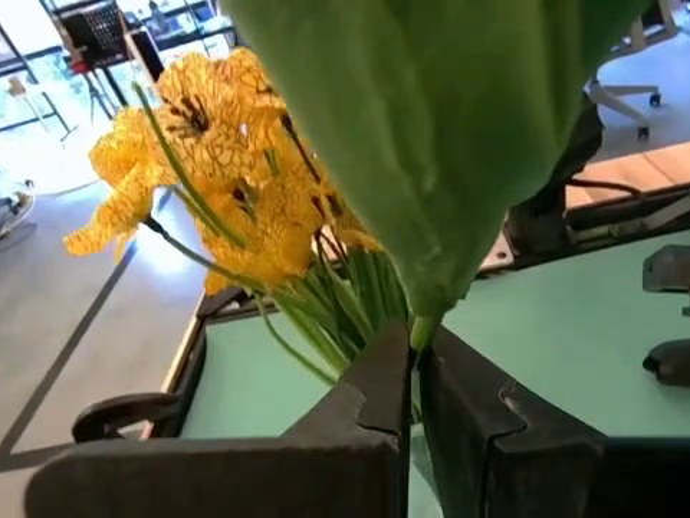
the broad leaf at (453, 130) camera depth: 69 millimetres
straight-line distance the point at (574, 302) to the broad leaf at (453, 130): 387 millimetres
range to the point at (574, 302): 402 millimetres
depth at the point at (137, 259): 2481 millimetres
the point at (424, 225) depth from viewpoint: 78 millimetres
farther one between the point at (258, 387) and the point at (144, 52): The point at (144, 52)
